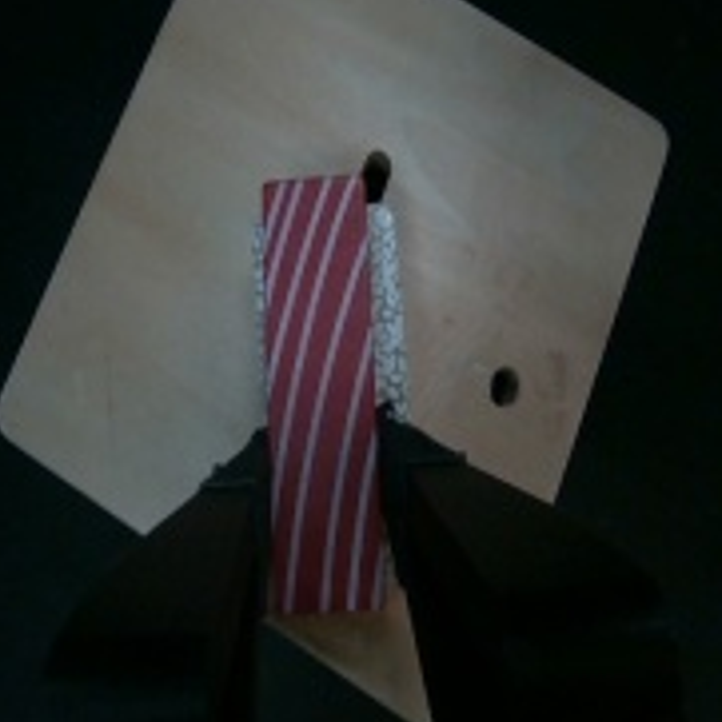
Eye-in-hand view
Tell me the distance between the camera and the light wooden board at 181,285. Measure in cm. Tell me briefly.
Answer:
Somewhere near 17.7 cm.
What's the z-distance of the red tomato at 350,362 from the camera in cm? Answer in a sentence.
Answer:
I can't spot any red tomato.
